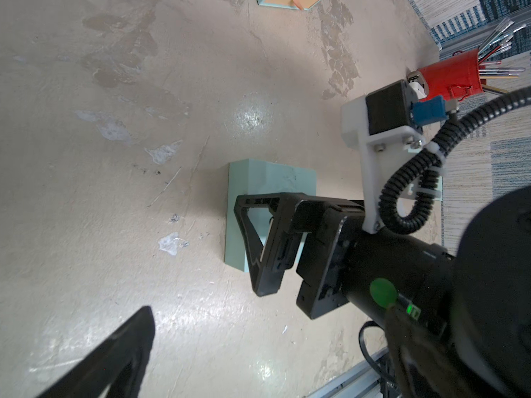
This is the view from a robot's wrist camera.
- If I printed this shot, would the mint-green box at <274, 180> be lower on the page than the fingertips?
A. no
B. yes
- A
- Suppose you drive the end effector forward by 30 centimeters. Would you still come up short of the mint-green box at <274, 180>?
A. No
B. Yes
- A
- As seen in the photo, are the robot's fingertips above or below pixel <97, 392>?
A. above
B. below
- A
